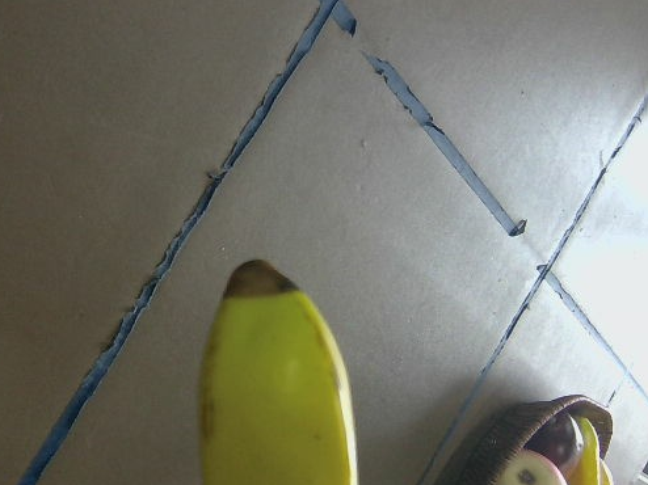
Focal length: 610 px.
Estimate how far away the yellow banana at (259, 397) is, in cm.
12.8
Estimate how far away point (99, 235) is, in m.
0.284
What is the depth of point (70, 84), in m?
0.252
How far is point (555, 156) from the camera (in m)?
0.516
